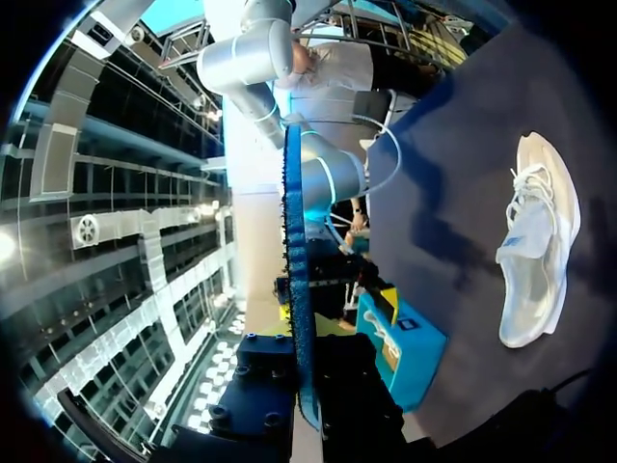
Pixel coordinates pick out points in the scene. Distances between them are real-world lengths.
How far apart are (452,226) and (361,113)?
1325 mm

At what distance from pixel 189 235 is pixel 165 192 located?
1.539 meters

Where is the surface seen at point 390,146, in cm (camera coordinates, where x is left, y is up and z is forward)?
(-33.4, 35.6, 70.1)

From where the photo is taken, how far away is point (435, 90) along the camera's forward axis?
1.165 ft

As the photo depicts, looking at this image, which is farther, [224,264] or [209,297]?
[224,264]

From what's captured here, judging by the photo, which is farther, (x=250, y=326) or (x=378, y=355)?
(x=250, y=326)

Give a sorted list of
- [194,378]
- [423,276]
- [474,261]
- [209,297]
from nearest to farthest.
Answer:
[474,261], [423,276], [194,378], [209,297]

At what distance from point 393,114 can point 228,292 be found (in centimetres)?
744.8

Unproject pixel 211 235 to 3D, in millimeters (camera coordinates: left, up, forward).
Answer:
(3415, 18, 6808)

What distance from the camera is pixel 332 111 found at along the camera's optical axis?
184.6 cm

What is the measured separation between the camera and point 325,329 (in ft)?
0.303

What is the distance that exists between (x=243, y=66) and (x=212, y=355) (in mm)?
6786

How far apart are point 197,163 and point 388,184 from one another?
637.3 cm

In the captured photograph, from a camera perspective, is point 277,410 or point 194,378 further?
point 194,378

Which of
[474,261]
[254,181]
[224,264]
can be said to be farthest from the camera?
[224,264]

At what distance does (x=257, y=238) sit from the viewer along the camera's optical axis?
2443 mm

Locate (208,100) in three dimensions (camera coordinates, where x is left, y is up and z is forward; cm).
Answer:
(348.3, 483.2, 548.2)

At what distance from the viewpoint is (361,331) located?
28.92 inches

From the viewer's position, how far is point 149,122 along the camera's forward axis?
3368mm

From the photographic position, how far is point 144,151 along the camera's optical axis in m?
3.478

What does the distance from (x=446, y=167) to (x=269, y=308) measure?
263.5 cm

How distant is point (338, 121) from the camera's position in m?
1.885

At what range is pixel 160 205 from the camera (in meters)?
4.478
